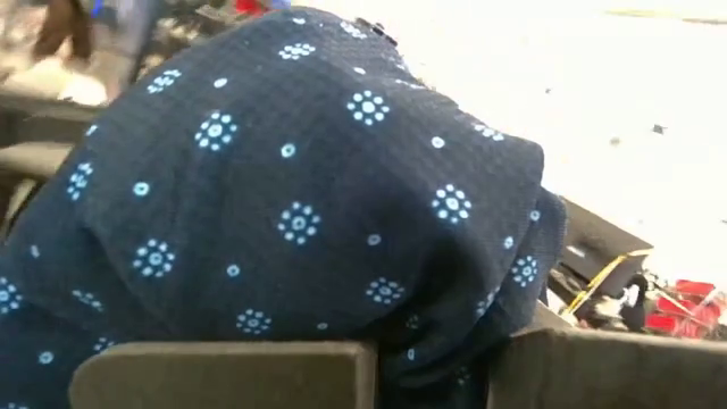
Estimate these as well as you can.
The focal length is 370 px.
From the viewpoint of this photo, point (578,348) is 1.6 inches away.
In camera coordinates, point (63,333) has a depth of 2.9 inches.
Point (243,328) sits 2.7 inches from the camera.
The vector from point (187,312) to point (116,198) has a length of 1.0 inches.
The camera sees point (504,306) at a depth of 2.8 inches.
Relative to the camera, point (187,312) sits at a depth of 2.7 inches.
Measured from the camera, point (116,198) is 2.7 inches away.
